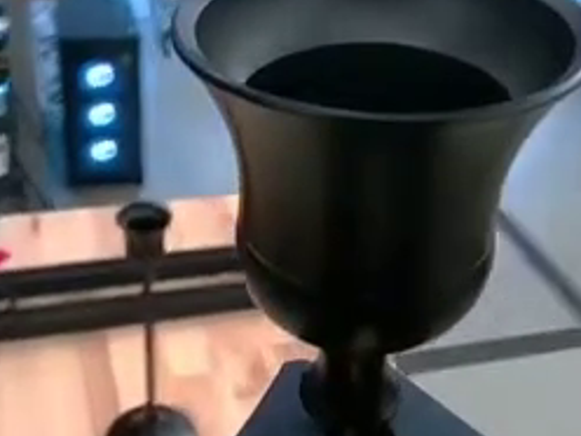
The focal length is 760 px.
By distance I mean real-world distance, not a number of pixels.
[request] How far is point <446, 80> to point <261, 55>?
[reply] Roughly 0.9 inches.
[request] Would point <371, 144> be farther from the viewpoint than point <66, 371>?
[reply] Nope
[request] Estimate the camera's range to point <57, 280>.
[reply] That's 26.7 inches.
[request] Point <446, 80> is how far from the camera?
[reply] The camera is 3.7 inches from point <446, 80>.
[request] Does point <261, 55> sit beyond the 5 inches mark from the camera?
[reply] Nope
